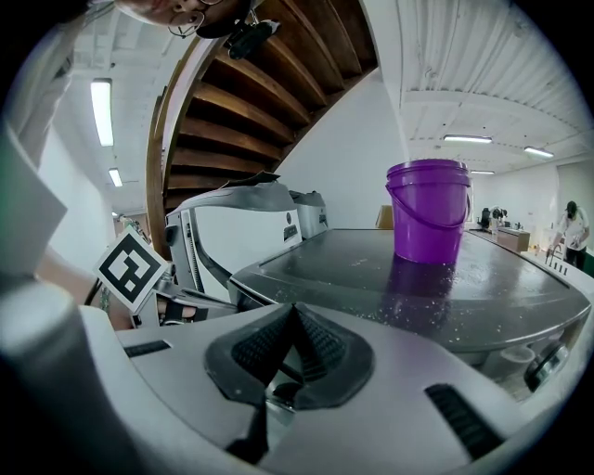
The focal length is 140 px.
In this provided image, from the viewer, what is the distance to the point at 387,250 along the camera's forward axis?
11.77 inches

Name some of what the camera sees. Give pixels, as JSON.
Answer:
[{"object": "bucket", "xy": [429, 209]}]

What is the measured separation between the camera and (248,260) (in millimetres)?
465

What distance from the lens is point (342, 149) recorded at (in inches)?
52.49

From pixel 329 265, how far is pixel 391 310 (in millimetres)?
137

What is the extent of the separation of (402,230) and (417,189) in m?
0.082

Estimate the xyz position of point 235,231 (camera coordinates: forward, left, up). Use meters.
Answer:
(0.448, 0.217, 0.009)

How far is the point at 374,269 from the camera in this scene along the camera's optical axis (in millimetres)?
212

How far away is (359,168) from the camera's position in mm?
1318

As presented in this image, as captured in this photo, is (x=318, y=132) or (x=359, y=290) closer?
(x=359, y=290)

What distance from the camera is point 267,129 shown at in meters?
1.166

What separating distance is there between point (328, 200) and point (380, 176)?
62.6cm

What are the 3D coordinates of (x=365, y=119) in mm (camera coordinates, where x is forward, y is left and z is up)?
(1138, -690, 1207)

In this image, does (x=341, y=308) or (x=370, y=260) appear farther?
(x=370, y=260)

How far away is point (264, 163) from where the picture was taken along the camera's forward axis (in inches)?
67.43

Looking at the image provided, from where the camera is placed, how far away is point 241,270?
0.248 metres

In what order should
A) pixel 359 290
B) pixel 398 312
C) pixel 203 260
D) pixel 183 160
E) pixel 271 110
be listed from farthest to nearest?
pixel 271 110
pixel 183 160
pixel 203 260
pixel 359 290
pixel 398 312

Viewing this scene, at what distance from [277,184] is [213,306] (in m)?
0.537
